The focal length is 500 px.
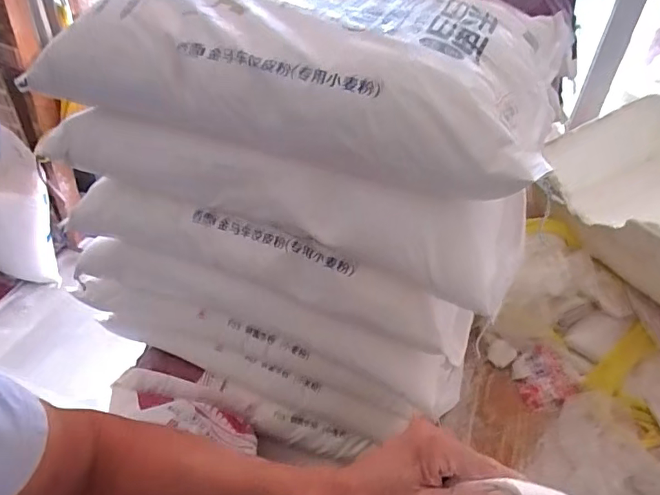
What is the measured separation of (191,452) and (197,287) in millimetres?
479

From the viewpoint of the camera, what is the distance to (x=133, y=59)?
68.6 centimetres

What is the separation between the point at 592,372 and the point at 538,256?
25.1cm

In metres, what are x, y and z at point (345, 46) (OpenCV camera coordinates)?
(0.019, -0.246, 0.606)

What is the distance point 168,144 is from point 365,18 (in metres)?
0.327

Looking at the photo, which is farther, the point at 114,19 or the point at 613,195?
the point at 613,195

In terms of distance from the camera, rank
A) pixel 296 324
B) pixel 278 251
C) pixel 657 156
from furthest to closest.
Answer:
pixel 657 156, pixel 296 324, pixel 278 251

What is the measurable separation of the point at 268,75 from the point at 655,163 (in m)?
1.016

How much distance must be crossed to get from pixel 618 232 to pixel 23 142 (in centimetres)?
182.0

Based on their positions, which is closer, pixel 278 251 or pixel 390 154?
pixel 390 154

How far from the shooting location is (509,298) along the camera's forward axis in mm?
1051

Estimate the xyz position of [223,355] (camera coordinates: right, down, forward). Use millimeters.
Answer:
(-211, 213, 999)

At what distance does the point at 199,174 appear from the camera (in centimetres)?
70.4

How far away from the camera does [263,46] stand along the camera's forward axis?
2.014ft

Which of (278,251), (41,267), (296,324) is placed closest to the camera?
(278,251)

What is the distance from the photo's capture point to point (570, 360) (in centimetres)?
101.0

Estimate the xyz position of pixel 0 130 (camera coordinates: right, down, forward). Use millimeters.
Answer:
(-1094, -388, 1675)

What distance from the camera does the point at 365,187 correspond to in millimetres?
621

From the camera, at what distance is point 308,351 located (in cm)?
89.0

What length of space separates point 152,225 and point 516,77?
0.600m

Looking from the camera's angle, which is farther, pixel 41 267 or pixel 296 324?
pixel 41 267

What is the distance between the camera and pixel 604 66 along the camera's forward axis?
46.53 inches

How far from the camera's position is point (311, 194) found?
0.663 meters
